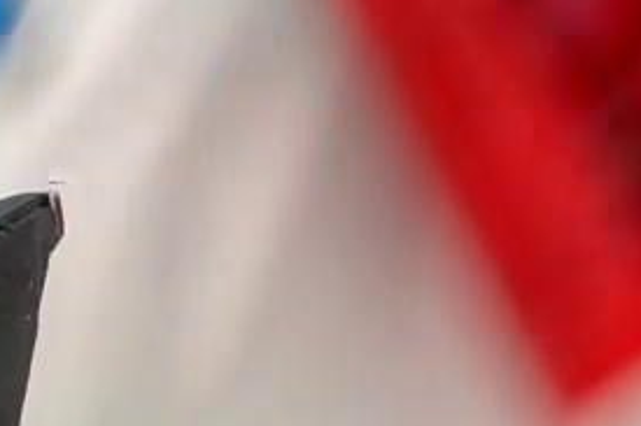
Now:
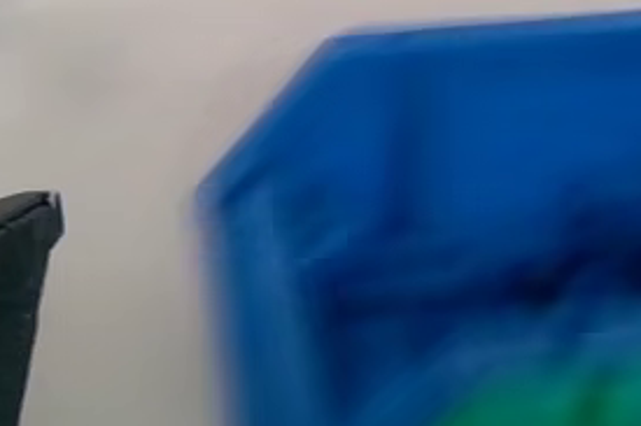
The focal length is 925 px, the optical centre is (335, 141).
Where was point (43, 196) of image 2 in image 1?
on the gripper
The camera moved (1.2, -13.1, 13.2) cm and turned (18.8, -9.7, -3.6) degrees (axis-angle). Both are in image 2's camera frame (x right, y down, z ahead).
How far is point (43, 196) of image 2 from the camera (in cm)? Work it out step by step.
Same point in image 1: it moves with the camera, so can't triangulate
Depth by eye ≈ 9.6 cm
